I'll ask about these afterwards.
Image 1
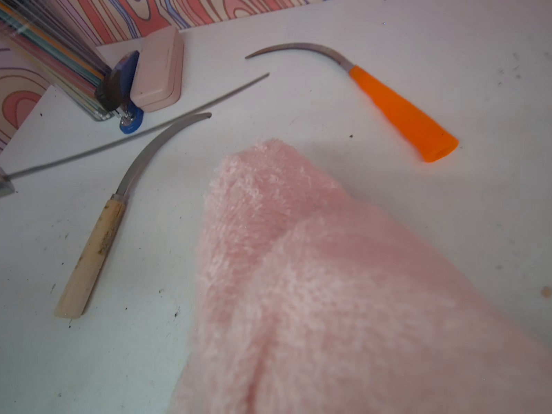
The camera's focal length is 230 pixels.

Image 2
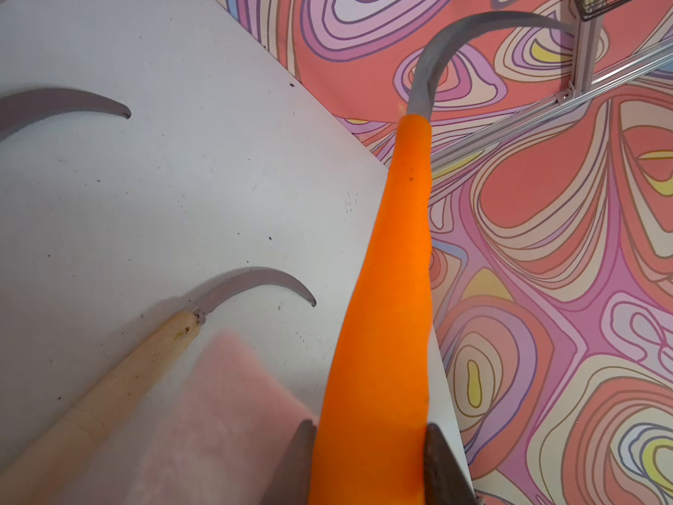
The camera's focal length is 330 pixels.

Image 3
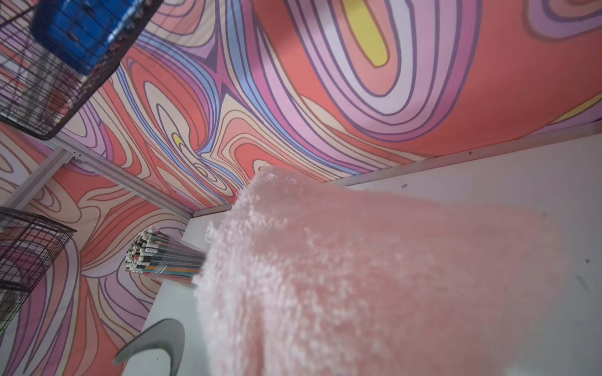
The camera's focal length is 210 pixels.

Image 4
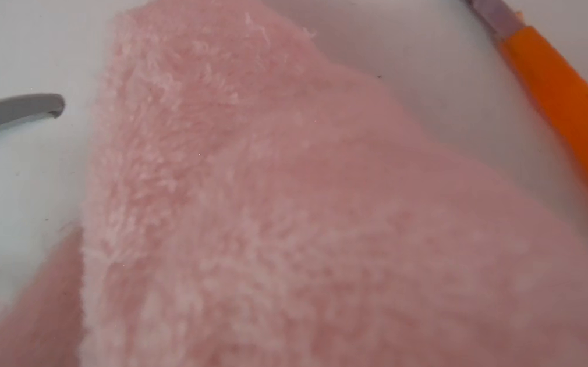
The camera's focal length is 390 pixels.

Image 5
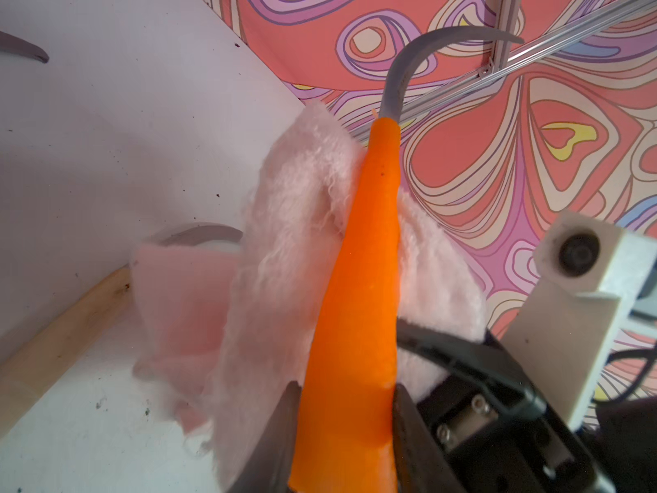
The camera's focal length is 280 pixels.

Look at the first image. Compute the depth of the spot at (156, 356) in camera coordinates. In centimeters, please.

21

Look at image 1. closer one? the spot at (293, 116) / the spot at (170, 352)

spot at (170, 352)

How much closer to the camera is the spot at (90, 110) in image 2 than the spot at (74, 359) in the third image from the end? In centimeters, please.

29

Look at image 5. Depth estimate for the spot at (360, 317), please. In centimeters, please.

9

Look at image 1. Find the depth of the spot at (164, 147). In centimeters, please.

32

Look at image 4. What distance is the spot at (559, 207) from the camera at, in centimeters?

16

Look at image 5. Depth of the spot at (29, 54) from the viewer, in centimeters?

19

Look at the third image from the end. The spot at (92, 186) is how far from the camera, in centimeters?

61

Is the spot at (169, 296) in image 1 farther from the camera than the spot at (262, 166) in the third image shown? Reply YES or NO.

NO

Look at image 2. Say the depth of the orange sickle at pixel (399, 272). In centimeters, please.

10

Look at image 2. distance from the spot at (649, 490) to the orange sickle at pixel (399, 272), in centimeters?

77

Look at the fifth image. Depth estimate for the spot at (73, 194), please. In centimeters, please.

19

